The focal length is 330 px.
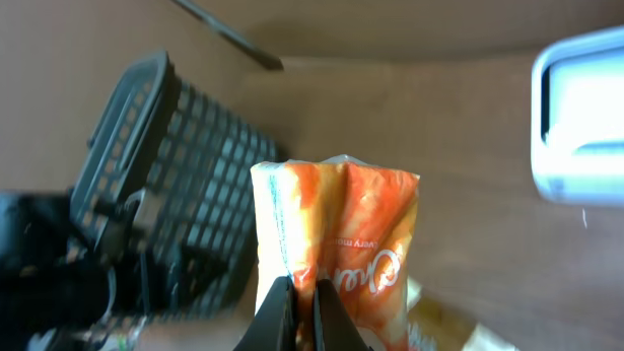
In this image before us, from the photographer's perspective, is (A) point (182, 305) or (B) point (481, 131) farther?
(B) point (481, 131)

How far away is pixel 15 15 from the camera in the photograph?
23.89 inches

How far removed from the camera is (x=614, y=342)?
264 millimetres

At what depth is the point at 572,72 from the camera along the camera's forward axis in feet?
0.87

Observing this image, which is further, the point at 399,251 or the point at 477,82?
the point at 477,82

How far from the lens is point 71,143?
2.273 ft

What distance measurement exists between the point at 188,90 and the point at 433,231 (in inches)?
15.33

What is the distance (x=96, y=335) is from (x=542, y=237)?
0.44 m

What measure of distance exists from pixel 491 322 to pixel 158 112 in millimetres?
461

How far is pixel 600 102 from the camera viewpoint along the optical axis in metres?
0.25

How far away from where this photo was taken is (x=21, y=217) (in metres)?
0.26

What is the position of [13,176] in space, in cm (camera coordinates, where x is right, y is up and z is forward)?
(-58.5, -0.1, 63.4)

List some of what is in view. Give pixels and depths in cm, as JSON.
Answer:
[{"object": "orange packet", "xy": [337, 232], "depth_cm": 10.1}]

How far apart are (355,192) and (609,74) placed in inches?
10.72

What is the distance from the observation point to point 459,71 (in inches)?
17.27

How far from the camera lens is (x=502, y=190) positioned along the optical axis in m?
0.36

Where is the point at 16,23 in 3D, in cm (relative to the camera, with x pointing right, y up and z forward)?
(-55.6, 28.6, 60.9)

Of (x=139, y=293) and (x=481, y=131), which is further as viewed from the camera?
(x=481, y=131)
